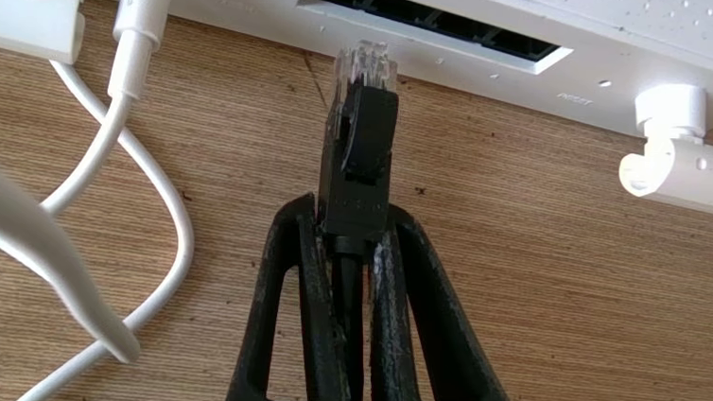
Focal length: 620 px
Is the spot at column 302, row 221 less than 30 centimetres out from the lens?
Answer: yes
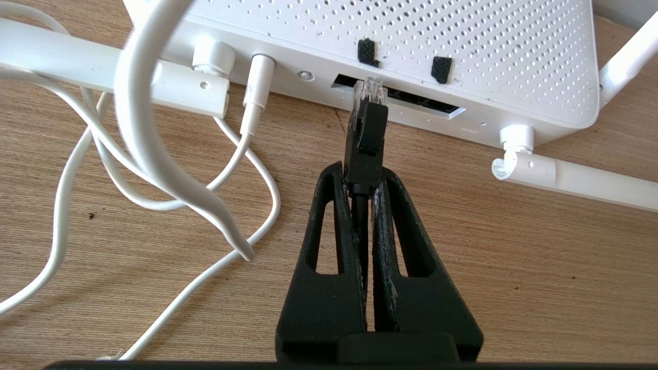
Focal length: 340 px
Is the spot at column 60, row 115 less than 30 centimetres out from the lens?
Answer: yes
